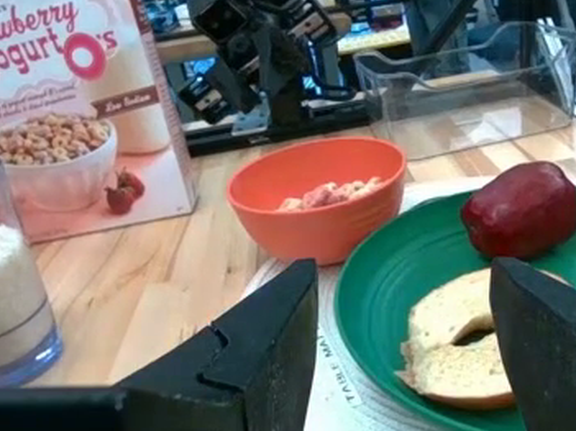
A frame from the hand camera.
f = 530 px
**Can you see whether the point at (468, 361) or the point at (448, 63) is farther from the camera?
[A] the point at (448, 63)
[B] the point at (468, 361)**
[A] the point at (448, 63)

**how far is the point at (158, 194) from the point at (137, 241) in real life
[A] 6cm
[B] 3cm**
[A] 6cm

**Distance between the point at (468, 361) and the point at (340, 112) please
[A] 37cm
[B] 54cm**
[B] 54cm

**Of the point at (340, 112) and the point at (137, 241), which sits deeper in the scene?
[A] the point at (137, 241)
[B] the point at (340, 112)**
[B] the point at (340, 112)

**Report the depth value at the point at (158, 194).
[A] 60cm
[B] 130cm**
[A] 60cm

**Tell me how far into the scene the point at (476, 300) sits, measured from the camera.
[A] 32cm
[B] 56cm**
[A] 32cm

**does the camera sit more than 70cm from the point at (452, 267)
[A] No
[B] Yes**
[A] No

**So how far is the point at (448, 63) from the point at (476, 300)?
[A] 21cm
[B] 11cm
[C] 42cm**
[C] 42cm

